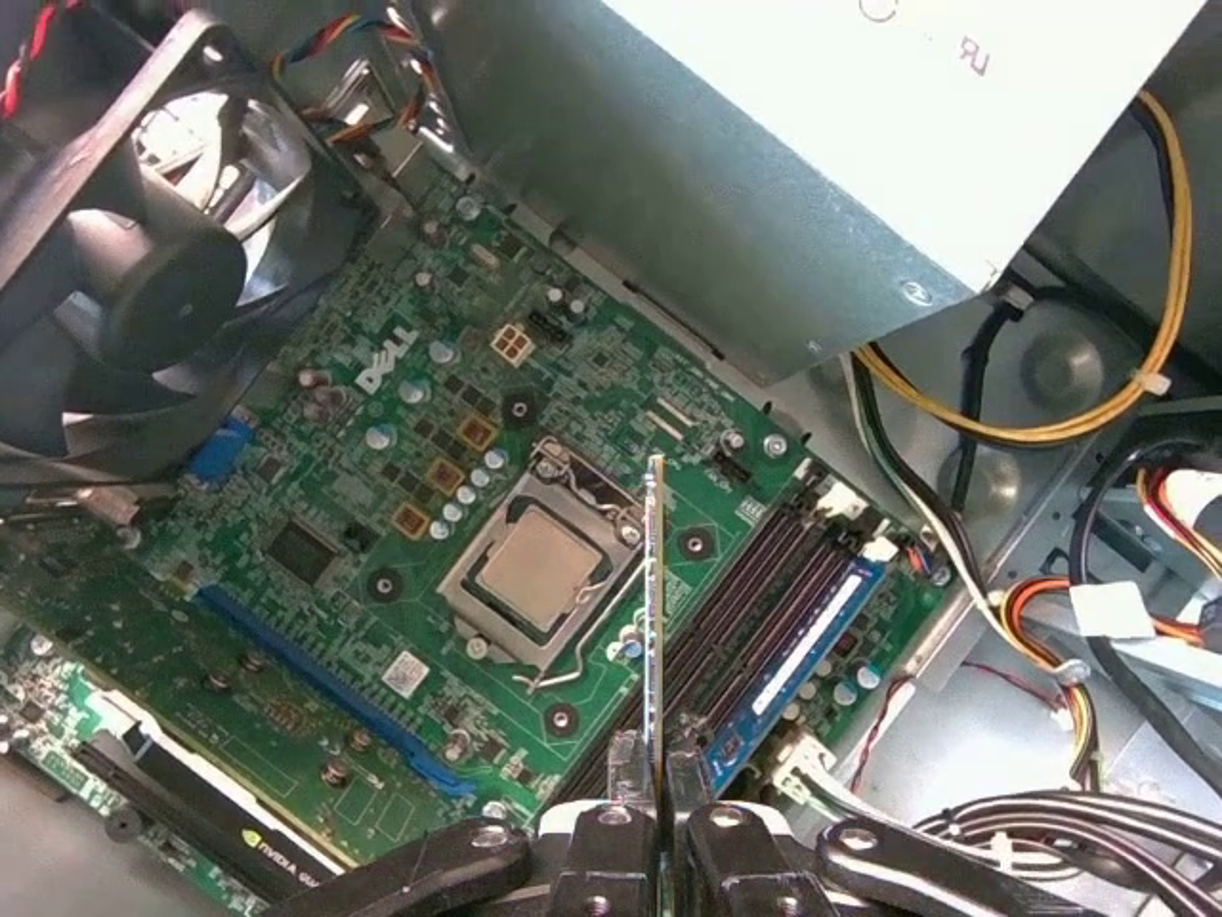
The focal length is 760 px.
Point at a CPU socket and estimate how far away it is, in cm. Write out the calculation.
Location: (548, 562)
Edge pixels: (490, 645), (606, 479)
Span in pixels = sqrt((606 - 490)^2 + (645 - 479)^2) = 203 px
Actual span: about 6.8 cm
Depth = focal length * actual span / span in pixels = 760 * 6.8 / 203 = 25.5 cm
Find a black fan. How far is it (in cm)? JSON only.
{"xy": [176, 220], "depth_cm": 14.8}
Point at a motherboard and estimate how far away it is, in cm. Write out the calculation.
Location: (375, 602)
Edge pixels: (167, 821), (715, 378)
Span in pixels = sqrt((715 - 167)^2 + (821 - 378)^2) = 705 px
Actual span: about 23.2 cm
Depth = focal length * actual span / span in pixels = 760 * 23.2 / 705 = 25.0 cm
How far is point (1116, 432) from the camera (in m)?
0.269
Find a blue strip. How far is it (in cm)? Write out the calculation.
Location: (214, 597)
Edge pixels: (204, 587), (467, 794)
Span in pixels = sqrt((467 - 204)^2 + (794 - 587)^2) = 335 px
Actual span: about 11.1 cm
Depth = focal length * actual span / span in pixels = 760 * 11.1 / 335 = 25.2 cm
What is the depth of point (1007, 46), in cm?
11.8
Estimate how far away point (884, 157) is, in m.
0.118
